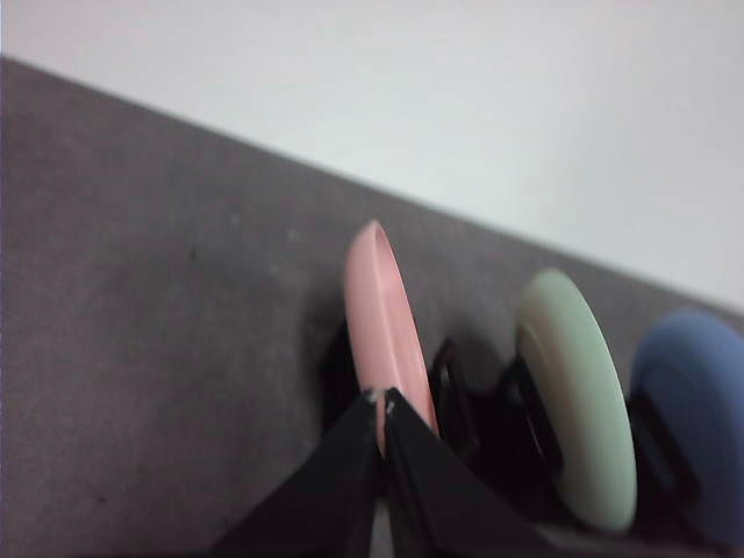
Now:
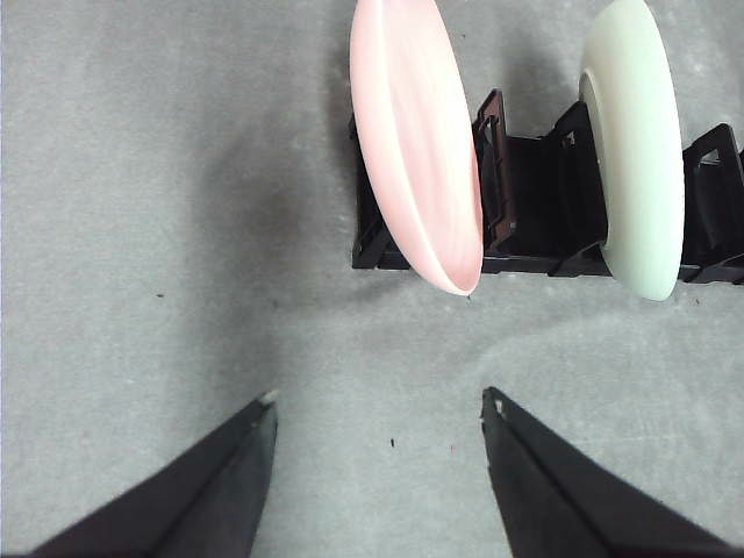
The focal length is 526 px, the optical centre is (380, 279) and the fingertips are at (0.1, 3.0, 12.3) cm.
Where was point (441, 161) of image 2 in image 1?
[407, 384]
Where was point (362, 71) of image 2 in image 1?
[359, 286]
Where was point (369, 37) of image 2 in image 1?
[367, 262]
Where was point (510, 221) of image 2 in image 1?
[474, 438]
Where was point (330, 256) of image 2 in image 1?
[288, 475]
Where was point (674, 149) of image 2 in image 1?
[615, 381]
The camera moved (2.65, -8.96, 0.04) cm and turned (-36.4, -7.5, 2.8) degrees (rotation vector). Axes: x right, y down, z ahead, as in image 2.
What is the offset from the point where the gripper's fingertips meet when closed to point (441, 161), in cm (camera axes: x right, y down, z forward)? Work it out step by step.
Match in image 1: (407, 384)
Lens distortion: small
Corrected for the turn = (407, 384) rotated by (36.4, 7.5, -2.8) degrees = (481, 27)
Disparity in y = 27 − 161 = -134 px
Pixels from centre = 27 − 279 = -252 px
Depth = (focal length × move down − pixels from centre × move ahead) ÷ disparity = (526 × (-8.96) − (-252) × 0.04) ÷ (-134) = (-4712.96 − (-10.08)) ÷ (-134) = -4702.88 ÷ (-134) = 35.1 cm
Right of the camera = (x − centre x) × depth ÷ focal length = (441 − 380) × 35.1 ÷ 526 = 4.1 cm
Down from the camera = (y − centre y) × depth ÷ focal length = (161 − 279) × 35.1 ÷ 526 = -7.9 cm
From the fingertips = (right, down, depth) − fingertips = (4.1, -7.9, 35.1) − (0.1, 3.0, 12.3) = (4.0, -10.9, 22.8) cm
Would closing now pinch that exact spot? no
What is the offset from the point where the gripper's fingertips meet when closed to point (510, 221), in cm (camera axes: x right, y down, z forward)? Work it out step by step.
Match in image 1: (474, 438)
Lens distortion: small
Corrected for the turn = (474, 438) rotated by (36.4, 7.5, -2.8) degrees = (551, 84)
Disparity in y = 84 − 221 = -137 px
Pixels from centre = 84 − 279 = -195 px
Depth = (focal length × move down − pixels from centre × move ahead) ÷ disparity = (526 × (-8.96) − (-195) × 0.04) ÷ (-137) = (-4712.96 − (-7.8)) ÷ (-137) = -4705.16 ÷ (-137) = 34.3 cm
Right of the camera = (x − centre x) × depth ÷ focal length = (510 − 380) × 34.3 ÷ 526 = 8.5 cm
Down from the camera = (y − centre y) × depth ÷ focal length = (221 − 279) × 34.3 ÷ 526 = -3.8 cm
From the fingertips = (right, down, depth) − fingertips = (8.5, -3.8, 34.3) − (0.1, 3.0, 12.3) = (8.4, -6.8, 22.0) cm
Would closing now pinch that exact spot? no
